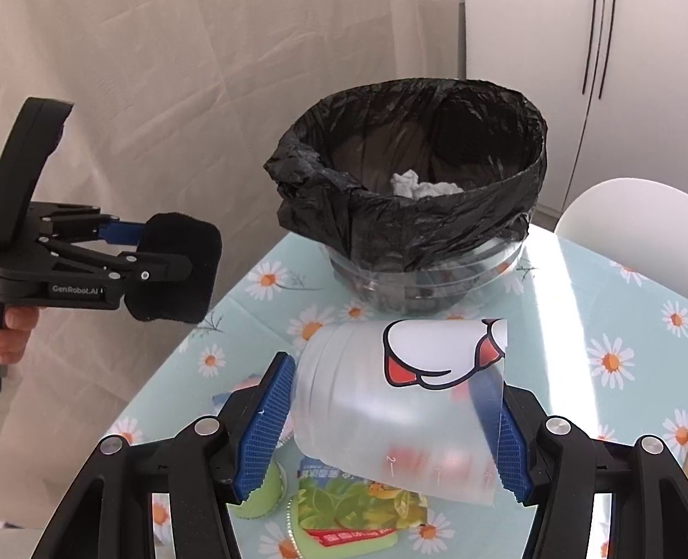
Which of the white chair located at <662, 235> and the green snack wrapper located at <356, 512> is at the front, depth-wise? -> The green snack wrapper is closer.
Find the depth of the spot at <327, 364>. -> 4.4 in.
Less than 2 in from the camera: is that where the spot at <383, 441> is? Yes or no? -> No.
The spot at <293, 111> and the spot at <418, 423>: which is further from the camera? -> I'd go with the spot at <293, 111>.
